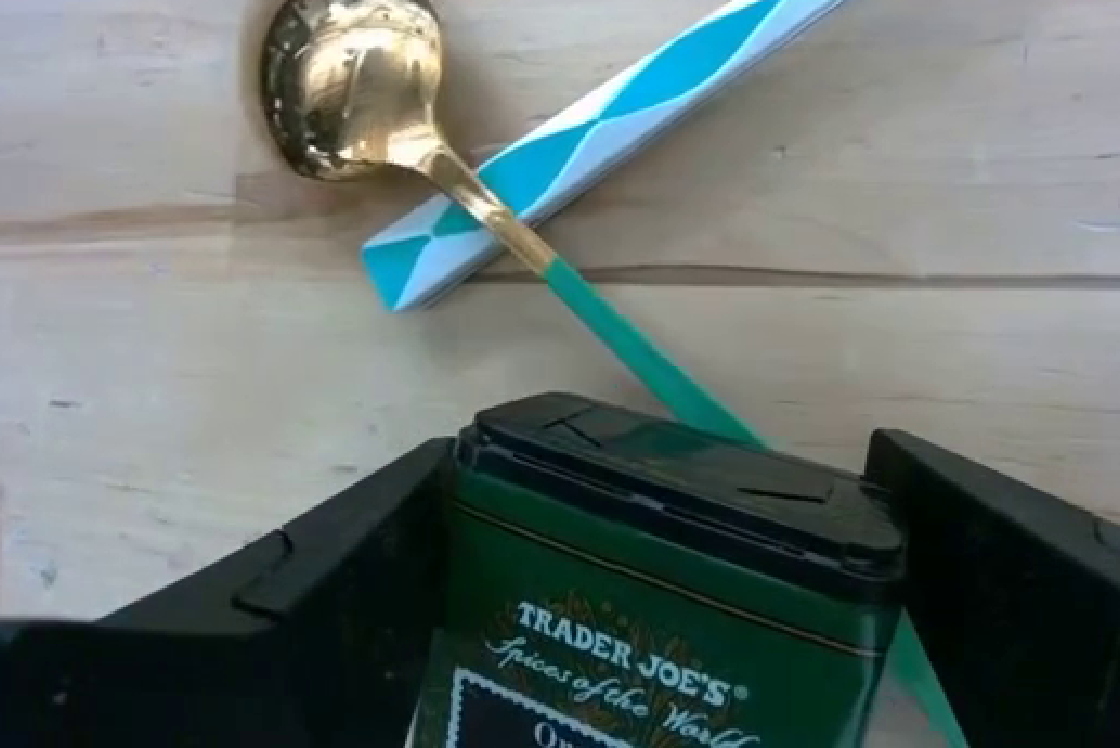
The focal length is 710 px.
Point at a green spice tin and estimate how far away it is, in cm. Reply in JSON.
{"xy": [676, 573], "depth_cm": 7.9}
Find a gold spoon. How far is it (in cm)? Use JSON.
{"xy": [354, 40], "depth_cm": 12.9}
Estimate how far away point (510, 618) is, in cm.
8.7
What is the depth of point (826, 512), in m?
0.083
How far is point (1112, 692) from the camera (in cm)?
6.5
